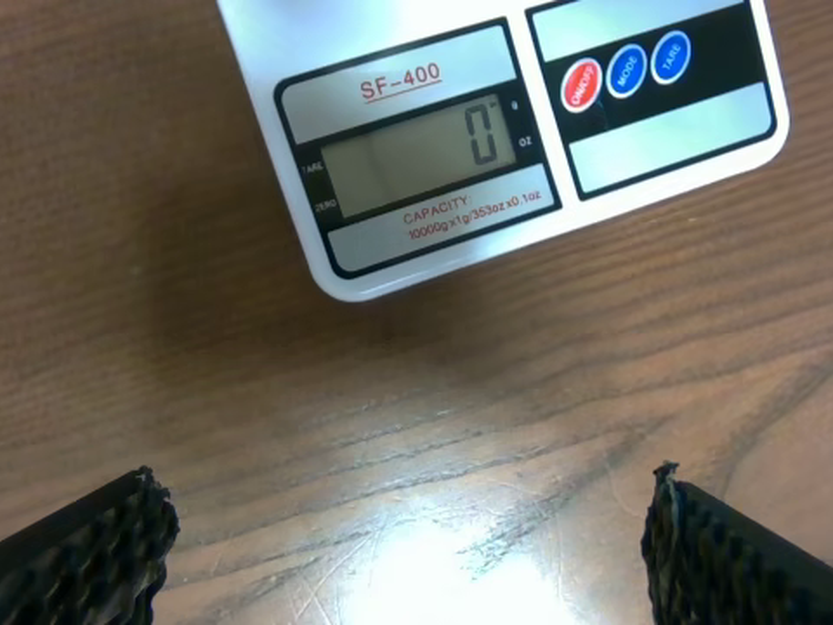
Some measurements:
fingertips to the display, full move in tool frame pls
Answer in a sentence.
The end effector reaches the display with its fingertips after moving 1.0 centimeters right, 4.5 centimeters up and 9.0 centimeters forward.
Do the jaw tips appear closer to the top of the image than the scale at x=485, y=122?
No.
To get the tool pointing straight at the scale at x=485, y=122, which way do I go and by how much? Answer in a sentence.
To line the gripper up with the scale, it should move 2.1 centimeters right and 5.1 centimeters up.
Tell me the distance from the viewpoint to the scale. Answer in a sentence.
Relative to the camera, the scale sits at a depth of 15.7 centimeters.
